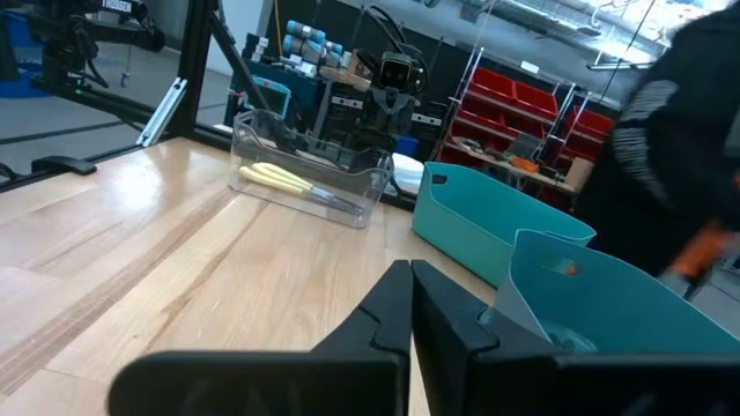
Prompt: What's the depth of the surface at (646,287) in this frame in cm? Digits only.
Response: 42.8

Prompt: What's the depth of the surface at (703,295) in this frame in cm? Digits only.
Response: 341.1

Prompt: What's the depth of the surface at (448,244) in this frame in cm? Digits only.
Response: 59.2

Prompt: What's the depth of the surface at (105,151) in this frame in cm? Digits only.
Response: 53.8

Prompt: What's the depth of the surface at (604,297) in this frame in cm? Digits only.
Response: 45.8

Prompt: What's the depth of the surface at (42,244) in this frame in cm? Digits only.
Response: 32.5

